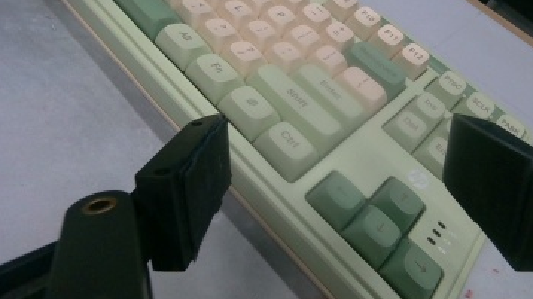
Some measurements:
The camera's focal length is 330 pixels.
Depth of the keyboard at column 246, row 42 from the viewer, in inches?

6.2 inches

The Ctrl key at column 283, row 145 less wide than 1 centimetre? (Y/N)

N

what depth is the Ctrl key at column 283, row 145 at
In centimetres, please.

13.0 centimetres

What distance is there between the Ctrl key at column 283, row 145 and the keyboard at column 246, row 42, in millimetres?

60 millimetres

